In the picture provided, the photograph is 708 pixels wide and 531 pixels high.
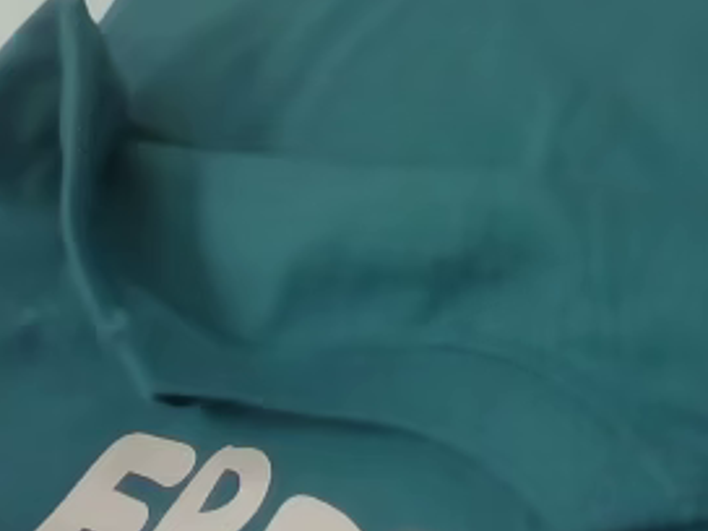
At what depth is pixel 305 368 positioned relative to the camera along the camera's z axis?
438mm

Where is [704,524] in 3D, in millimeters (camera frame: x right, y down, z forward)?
(72, 54, 325)

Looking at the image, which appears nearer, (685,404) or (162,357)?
(685,404)

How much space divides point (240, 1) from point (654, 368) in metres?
0.292

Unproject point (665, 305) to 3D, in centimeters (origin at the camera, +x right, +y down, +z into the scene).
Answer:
(7.2, 0.9, 36.3)

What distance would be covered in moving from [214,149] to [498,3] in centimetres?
11.1

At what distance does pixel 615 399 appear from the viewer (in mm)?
359

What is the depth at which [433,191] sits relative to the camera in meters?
0.436

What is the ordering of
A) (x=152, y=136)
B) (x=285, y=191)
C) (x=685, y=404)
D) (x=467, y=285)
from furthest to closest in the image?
(x=152, y=136)
(x=285, y=191)
(x=467, y=285)
(x=685, y=404)

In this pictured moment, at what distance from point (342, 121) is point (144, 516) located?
0.141m

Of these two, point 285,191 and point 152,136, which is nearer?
point 285,191

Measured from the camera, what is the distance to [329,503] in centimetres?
39.9

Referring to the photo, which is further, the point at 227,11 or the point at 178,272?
the point at 227,11

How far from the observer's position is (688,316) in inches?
13.98

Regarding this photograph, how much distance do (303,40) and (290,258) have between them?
11.9 centimetres

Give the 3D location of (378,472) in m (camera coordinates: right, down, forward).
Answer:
(0.006, 0.052, 0.398)

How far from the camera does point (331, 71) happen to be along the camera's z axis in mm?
523

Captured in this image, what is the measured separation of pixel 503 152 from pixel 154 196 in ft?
0.460

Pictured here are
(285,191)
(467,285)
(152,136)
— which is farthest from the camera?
(152,136)

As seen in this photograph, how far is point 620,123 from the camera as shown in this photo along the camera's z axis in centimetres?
41.4

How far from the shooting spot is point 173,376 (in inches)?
18.11

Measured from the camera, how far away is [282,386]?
43.8cm

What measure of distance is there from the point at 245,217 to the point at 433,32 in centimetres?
8.5
